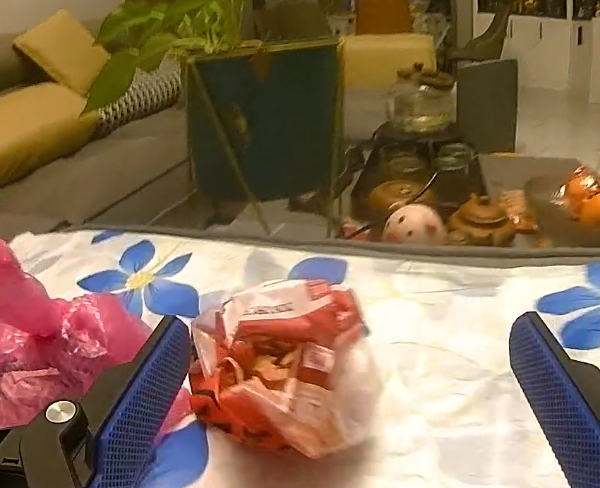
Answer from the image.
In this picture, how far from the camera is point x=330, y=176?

about 42.1 centimetres

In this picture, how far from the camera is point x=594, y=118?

about 270.7 centimetres

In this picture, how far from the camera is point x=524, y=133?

about 246.5 centimetres

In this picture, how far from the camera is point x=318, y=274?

about 29.9 centimetres

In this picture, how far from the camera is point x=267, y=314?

about 16.4 centimetres

